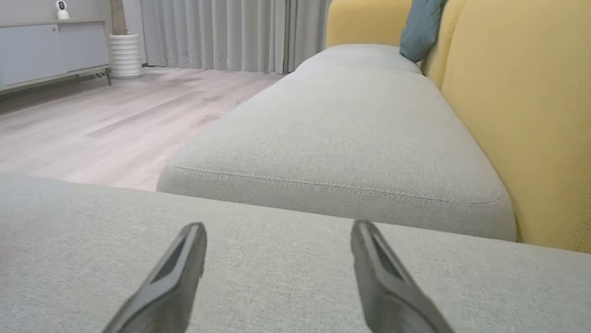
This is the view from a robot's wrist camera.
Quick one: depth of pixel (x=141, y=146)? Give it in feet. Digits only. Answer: 5.3
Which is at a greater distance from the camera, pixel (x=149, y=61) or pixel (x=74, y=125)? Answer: pixel (x=149, y=61)
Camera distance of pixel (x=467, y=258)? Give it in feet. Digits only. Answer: 1.0
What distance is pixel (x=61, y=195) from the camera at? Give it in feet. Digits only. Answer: 1.3
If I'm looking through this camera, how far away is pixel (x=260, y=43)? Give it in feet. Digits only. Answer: 12.0
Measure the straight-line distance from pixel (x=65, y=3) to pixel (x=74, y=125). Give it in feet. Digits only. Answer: 5.0
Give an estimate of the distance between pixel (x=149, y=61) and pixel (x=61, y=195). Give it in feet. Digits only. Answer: 13.2
